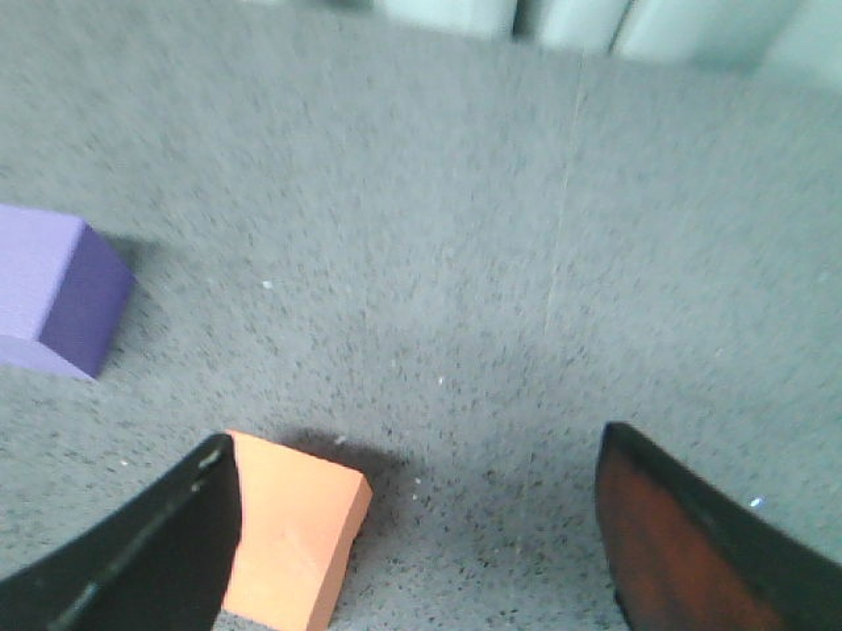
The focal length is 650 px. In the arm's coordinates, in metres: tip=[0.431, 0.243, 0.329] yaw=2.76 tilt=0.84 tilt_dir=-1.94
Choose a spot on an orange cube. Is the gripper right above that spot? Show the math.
Orange cube: at (305, 502)
Where the gripper would land: (441, 578)
Error right in the picture: about -0.051 m
Error up in the picture: about 0.022 m
Picture right, in the arm's axes = (cos(yaw), sin(yaw)) = (cos(2.76), sin(2.76)) = (-0.928, 0.372)
Picture up, in the arm's axes = (-sin(yaw), cos(yaw)) = (-0.372, -0.928)
Move = error right * picture right + error up * picture up = -0.051 * (-0.928, 0.372) + 0.022 * (-0.372, -0.928) = (0.039, -0.039) m
Target = tip + move = (0.431, 0.243) + (0.039, -0.039) = (0.470, 0.204) m
Length of the move = sqrt(0.039^2 + (-0.039)^2) = 0.055 m
Lined up (within 0.02 m)? 0.055 >= 0.02, so no
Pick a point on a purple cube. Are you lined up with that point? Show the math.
Purple cube: at (66, 285)
Where the gripper would land: (441, 578)
Error right in the picture: about -0.161 m
Error up in the picture: about 0.116 m
Picture right, in the arm's axes = (cos(yaw), sin(yaw)) = (cos(2.76), sin(2.76)) = (-0.928, 0.372)
Picture up, in the arm's axes = (-sin(yaw), cos(yaw)) = (-0.372, -0.928)
Move = error right * picture right + error up * picture up = -0.161 * (-0.928, 0.372) + 0.116 * (-0.372, -0.928) = (0.106, -0.168) m
Target = tip + move = (0.431, 0.243) + (0.106, -0.168) = (0.537, 0.075) m
Length of the move = sqrt(0.106^2 + (-0.168)^2) = 0.199 m
Lined up (within 0.02 m)? 0.199 >= 0.02, so no
